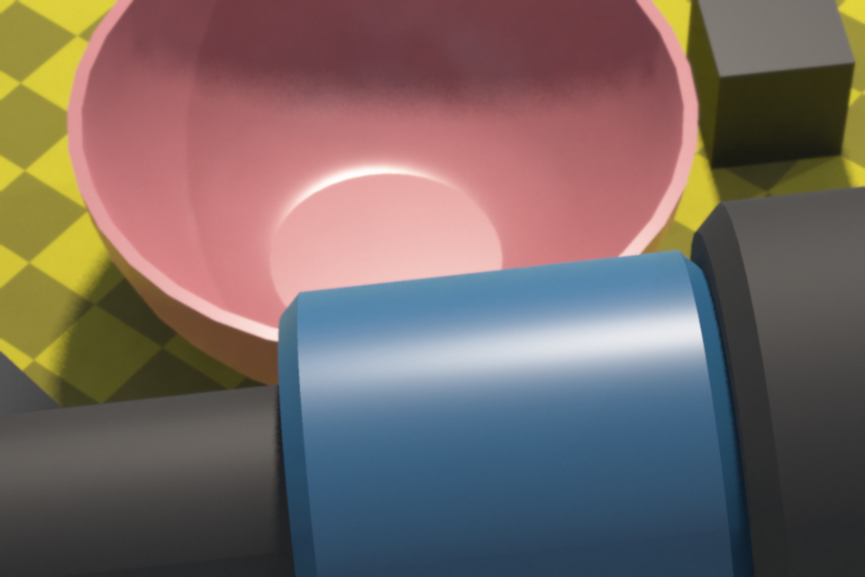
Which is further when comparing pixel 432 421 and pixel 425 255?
pixel 425 255

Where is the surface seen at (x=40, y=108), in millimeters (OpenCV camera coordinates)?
(-92, -42, 696)

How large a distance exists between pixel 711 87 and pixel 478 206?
0.059 m

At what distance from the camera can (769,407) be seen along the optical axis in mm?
378

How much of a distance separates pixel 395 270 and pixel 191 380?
52 millimetres

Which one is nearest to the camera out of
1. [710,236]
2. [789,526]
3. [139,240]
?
[789,526]

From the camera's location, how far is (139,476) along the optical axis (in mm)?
399

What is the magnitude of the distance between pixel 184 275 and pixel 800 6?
15.4 centimetres

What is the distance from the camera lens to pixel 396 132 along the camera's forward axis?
0.682 metres

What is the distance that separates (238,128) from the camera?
2.207 ft

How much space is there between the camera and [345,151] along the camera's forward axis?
2.230ft

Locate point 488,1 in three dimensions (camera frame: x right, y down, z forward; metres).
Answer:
(0.013, -0.065, 0.673)

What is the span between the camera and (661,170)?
0.633 m

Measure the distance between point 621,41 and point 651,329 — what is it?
0.268 m

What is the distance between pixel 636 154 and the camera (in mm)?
648

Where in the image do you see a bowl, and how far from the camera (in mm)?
(369, 147), 681 mm

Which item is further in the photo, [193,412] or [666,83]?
[666,83]

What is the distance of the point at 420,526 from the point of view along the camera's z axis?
382mm
